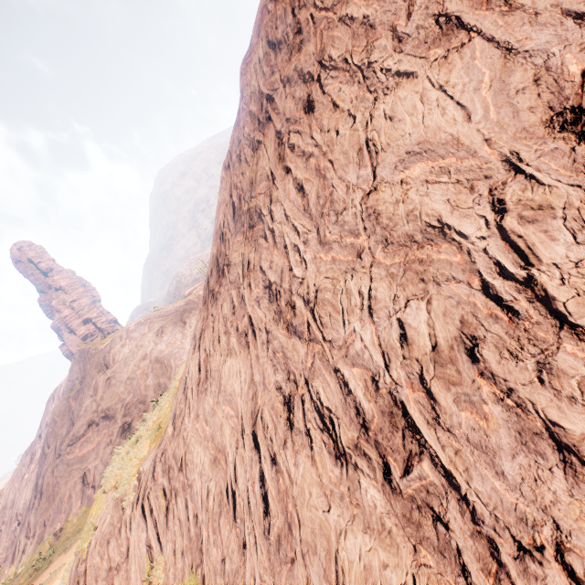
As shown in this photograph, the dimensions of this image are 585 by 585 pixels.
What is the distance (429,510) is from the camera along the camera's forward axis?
2031 millimetres

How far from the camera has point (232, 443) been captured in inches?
174

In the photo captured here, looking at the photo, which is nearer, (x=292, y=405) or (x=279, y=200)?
(x=292, y=405)

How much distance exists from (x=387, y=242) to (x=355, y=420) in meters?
1.68

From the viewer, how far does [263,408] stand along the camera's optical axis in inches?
155

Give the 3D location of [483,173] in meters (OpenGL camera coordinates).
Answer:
(1.43, 0.90, -2.20)

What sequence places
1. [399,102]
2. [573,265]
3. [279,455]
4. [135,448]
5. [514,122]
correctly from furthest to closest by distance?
[135,448], [279,455], [399,102], [514,122], [573,265]

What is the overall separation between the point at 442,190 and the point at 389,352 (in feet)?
4.69

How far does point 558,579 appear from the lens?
151cm

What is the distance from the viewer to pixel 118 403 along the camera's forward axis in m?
22.3

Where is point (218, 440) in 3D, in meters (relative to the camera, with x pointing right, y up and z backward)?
(-1.21, -2.42, -4.80)

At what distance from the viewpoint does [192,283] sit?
65.8m

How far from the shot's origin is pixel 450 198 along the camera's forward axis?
237cm

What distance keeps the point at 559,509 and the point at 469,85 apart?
9.65 ft

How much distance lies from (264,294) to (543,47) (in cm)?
374

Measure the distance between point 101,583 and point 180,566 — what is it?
2812mm

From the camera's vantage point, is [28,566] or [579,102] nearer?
[579,102]

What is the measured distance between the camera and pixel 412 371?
7.76ft

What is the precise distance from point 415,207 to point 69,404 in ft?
117

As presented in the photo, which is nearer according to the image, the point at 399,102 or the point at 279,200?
the point at 399,102

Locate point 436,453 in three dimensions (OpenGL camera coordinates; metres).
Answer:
(1.03, -1.16, -2.10)

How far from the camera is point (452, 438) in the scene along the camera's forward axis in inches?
80.4

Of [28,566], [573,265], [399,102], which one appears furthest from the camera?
[28,566]
